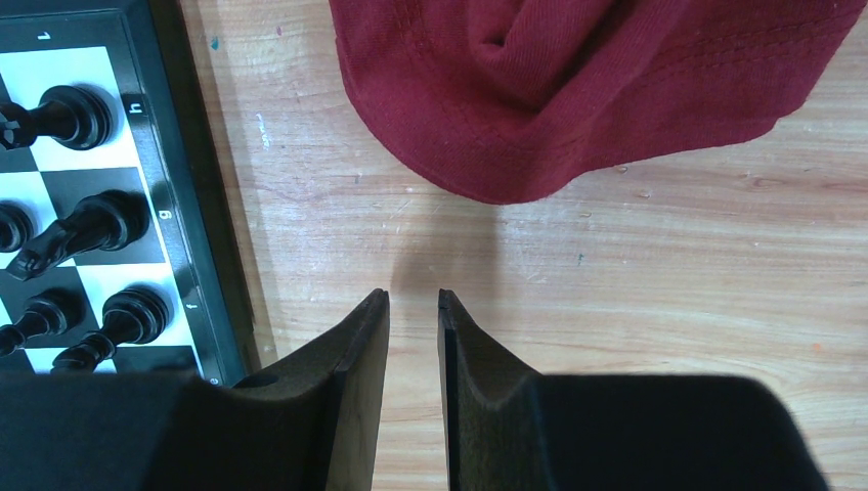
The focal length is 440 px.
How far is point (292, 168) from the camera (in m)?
0.14
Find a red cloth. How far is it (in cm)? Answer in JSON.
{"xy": [516, 94], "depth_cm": 10.2}
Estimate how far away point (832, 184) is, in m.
0.14
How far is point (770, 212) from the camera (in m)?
0.14
